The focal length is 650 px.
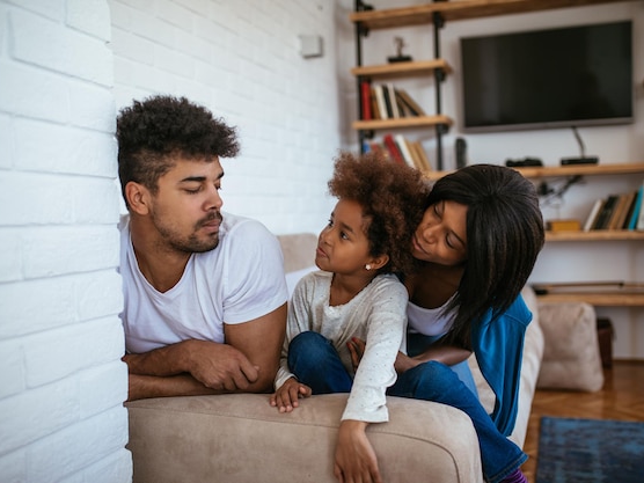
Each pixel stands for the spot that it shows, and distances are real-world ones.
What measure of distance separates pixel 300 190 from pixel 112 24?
5.17ft

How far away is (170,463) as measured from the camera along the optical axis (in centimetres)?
124

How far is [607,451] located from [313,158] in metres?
2.08

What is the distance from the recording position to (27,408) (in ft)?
3.23

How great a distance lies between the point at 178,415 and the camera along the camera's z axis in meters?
1.26

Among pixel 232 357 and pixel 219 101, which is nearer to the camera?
pixel 232 357

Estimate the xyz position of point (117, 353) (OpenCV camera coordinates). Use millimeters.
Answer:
(-370, 203, 1190)

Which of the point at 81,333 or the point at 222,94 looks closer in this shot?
the point at 81,333

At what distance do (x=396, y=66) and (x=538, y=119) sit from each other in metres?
0.87

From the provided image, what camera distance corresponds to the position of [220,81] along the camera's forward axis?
2656 millimetres

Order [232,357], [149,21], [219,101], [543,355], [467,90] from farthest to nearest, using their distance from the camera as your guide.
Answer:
1. [467,90]
2. [543,355]
3. [219,101]
4. [149,21]
5. [232,357]

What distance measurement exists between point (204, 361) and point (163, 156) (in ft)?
1.40

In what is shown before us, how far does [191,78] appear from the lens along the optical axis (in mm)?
2445

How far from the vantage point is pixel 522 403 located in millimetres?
1969

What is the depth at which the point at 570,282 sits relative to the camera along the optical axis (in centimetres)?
386

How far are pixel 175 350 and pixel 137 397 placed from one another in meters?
0.13

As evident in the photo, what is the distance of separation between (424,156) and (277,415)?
2912 mm

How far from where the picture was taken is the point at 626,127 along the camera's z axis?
3728 millimetres

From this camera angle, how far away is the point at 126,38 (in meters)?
2.09

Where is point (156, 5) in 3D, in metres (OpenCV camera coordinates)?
(-0.56, -0.81, 2.24)

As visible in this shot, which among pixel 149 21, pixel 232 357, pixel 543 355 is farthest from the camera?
pixel 543 355

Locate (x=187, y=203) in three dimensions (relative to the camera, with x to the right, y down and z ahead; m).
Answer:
(-0.27, -0.08, 1.33)

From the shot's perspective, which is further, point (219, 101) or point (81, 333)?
point (219, 101)
